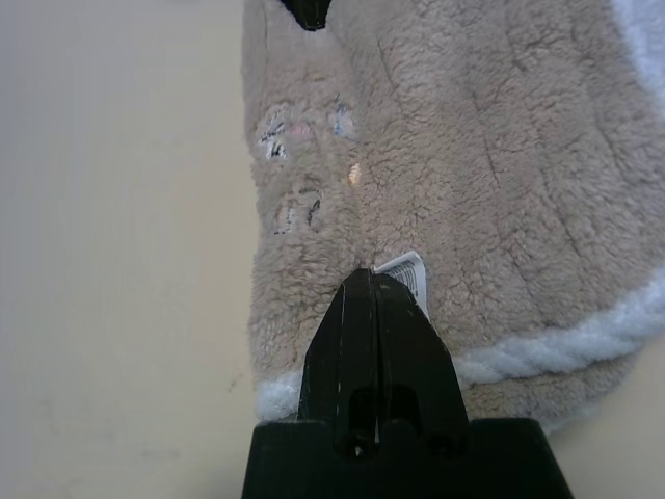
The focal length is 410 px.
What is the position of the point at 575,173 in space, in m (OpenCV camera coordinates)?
(0.065, -0.021, 0.104)

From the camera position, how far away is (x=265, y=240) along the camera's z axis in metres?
0.121

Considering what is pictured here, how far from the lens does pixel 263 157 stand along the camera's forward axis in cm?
13.2

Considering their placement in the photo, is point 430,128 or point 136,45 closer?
point 430,128

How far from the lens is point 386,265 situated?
0.113 metres

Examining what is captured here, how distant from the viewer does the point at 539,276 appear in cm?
10.0

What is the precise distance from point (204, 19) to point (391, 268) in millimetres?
142

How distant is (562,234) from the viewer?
0.101 m

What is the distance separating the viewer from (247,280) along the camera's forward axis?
136mm

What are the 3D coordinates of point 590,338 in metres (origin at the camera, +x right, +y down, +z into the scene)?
(0.063, 0.020, 0.095)

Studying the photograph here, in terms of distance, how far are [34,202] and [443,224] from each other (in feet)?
0.457

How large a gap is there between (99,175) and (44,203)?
21 mm

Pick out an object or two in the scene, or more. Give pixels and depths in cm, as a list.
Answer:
- small white tag [408,276]: 11.1 cm

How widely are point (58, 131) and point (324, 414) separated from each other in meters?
0.150

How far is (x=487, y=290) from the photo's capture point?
0.103 meters

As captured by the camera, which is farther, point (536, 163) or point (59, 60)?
point (59, 60)

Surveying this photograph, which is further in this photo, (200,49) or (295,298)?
(200,49)

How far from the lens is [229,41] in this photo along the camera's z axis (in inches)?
6.74
